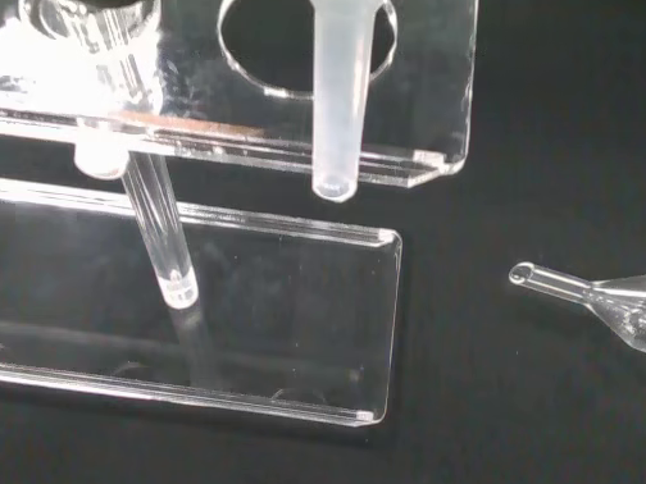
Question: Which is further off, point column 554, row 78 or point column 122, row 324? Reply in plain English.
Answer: That would be point column 554, row 78.

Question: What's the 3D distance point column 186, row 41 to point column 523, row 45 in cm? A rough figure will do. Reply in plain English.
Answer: I get 29 cm.

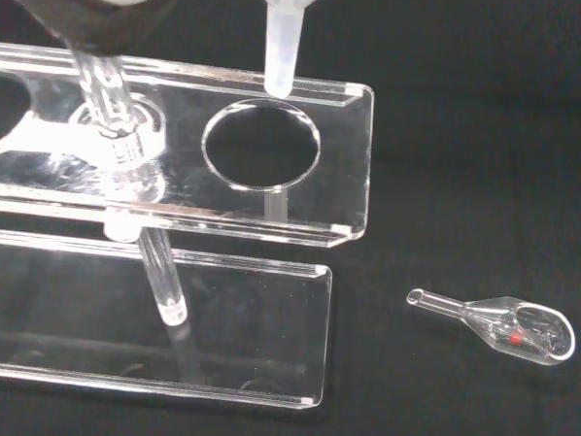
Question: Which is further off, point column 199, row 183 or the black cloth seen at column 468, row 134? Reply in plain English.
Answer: That would be the black cloth seen at column 468, row 134.

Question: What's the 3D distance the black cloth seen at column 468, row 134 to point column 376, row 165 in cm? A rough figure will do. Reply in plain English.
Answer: I get 8 cm.

